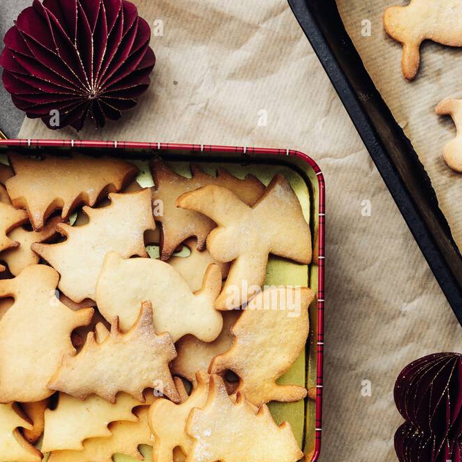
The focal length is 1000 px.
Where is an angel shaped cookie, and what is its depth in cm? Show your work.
Location: (251, 234)
Opposite edges: (210, 339), (277, 174)
Apparent span = √((277 − 210)² + (339 − 174)²) = 178 px
Real span ≈ 9.0 cm
Distance = focal length × real span ÷ apparent span = 1000 × 9.0 ÷ 178 = 50.6 cm
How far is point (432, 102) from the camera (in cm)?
52.8
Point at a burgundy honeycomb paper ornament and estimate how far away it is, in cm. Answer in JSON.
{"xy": [442, 428], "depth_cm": 51.9}
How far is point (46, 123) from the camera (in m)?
0.542
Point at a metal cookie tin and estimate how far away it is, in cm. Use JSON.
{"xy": [275, 273], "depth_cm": 51.8}
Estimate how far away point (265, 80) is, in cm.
54.5
